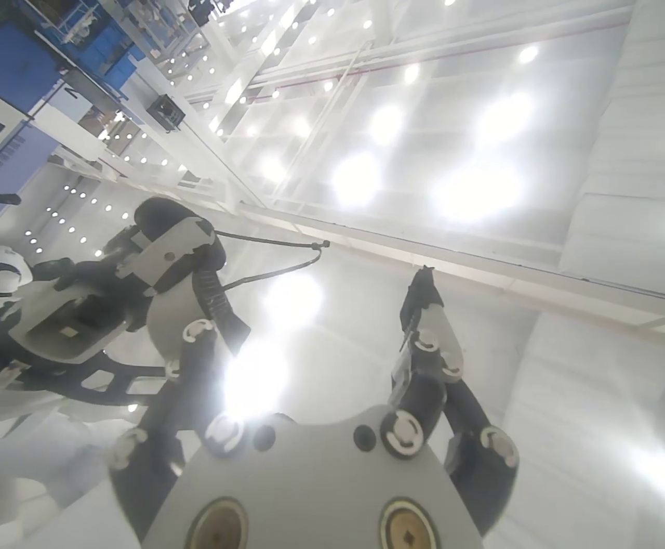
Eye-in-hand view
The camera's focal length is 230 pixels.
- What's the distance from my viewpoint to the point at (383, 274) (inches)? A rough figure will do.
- The camera is 106 in from the point at (383, 274).
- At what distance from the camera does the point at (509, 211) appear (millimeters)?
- The point at (509, 211) sits about 2290 mm away.
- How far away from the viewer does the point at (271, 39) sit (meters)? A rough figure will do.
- Roughly 5.63 m.
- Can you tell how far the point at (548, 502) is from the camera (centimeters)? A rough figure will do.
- I'd say 130 cm.
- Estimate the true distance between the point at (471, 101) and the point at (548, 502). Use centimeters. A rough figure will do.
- It's about 399 cm.
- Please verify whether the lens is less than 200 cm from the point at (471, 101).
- no
